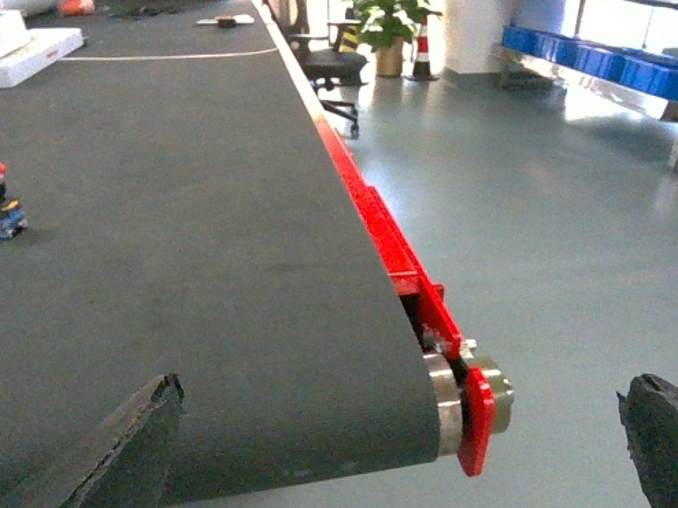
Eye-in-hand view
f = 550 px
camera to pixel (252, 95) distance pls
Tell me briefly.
The range from the camera to pixel (252, 95) is 1.153 m.

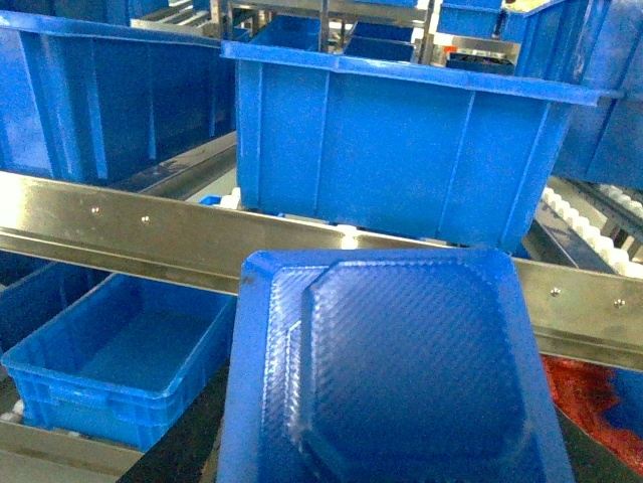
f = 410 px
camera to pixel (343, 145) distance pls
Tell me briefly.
The range from the camera to pixel (343, 145) is 0.398 m.

